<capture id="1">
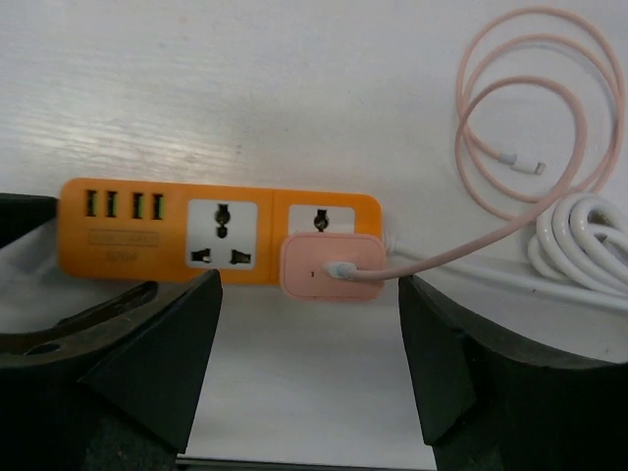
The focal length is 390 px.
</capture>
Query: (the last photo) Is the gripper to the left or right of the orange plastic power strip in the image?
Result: right
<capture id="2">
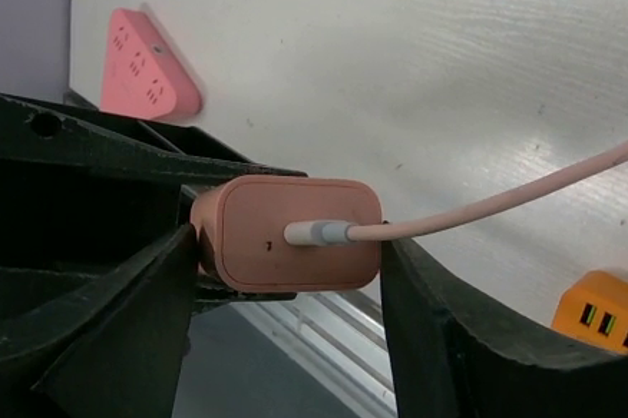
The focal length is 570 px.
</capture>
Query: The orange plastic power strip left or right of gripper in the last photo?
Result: right
